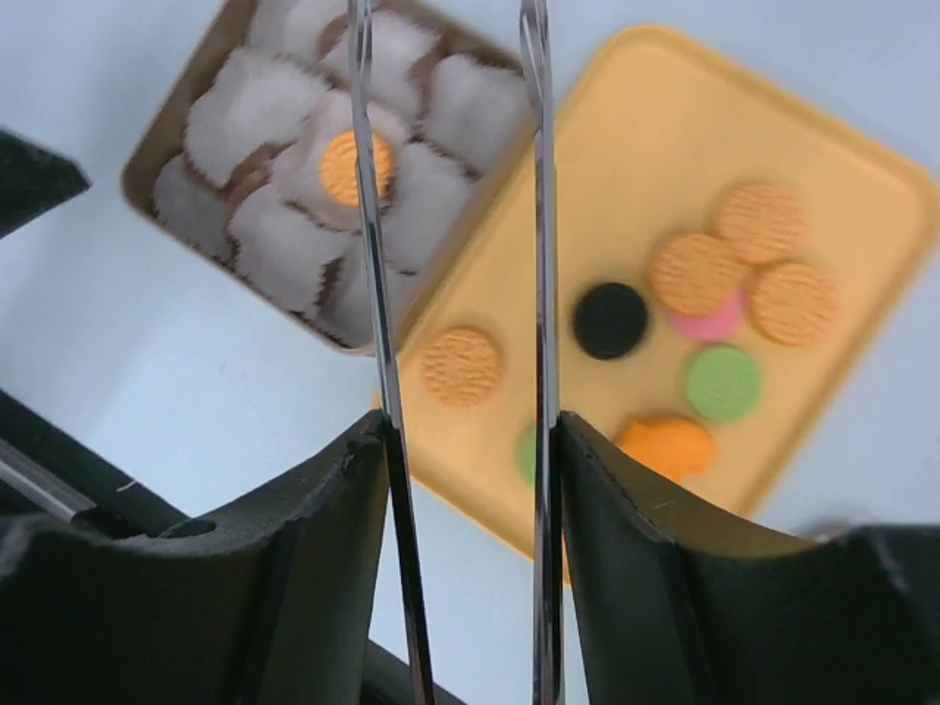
If the robot grabbed at the view's centre and missed the yellow tray located at (x=664, y=124), which way should the next attempt move, left or right?
Answer: right
If this image were spun half a turn, would the gripper appear left of the black cookie located at (x=611, y=315)?
Answer: no
